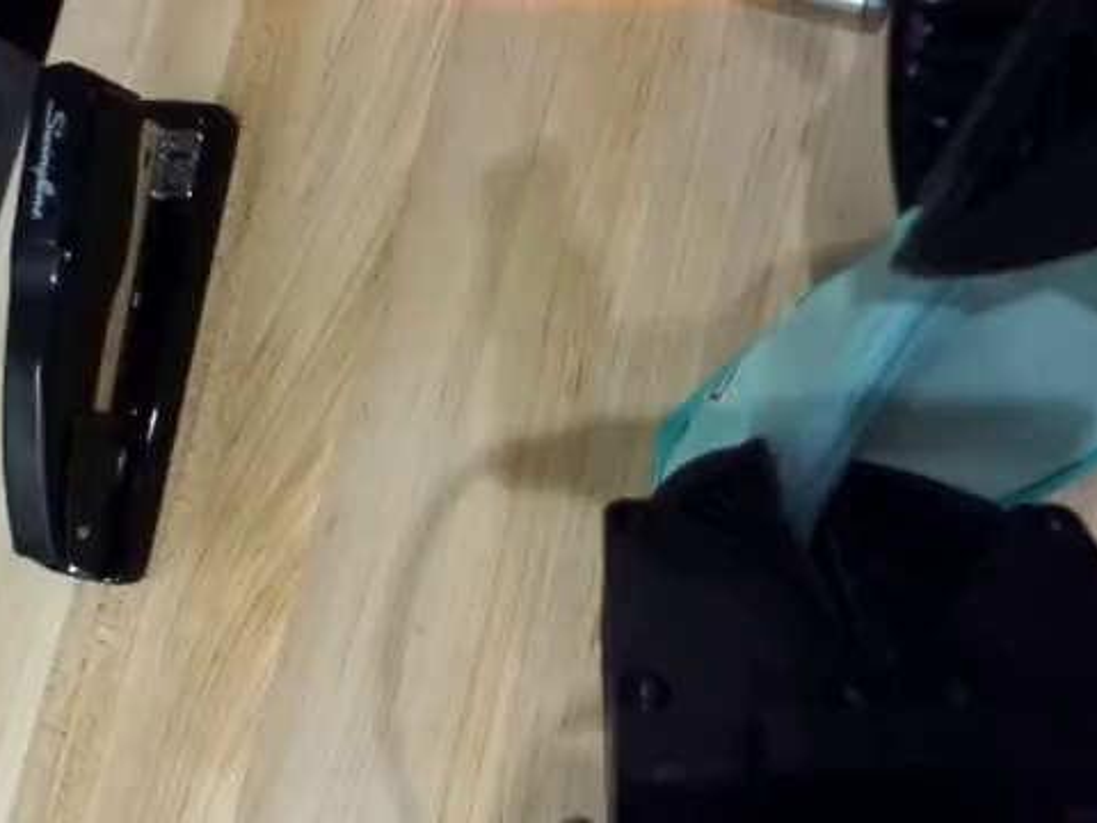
the black stapler located at (103,344) end-to-end length - 7 in
farther of the black stapler located at (103,344) and the teal cloth located at (938,389) - the black stapler
